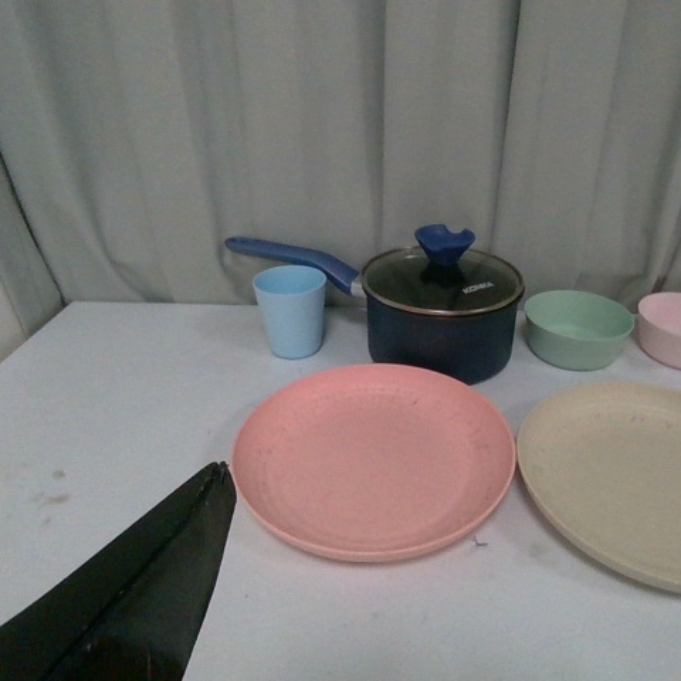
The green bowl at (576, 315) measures 11.2 centimetres across.
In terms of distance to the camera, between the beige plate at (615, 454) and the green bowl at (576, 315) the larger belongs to the green bowl.
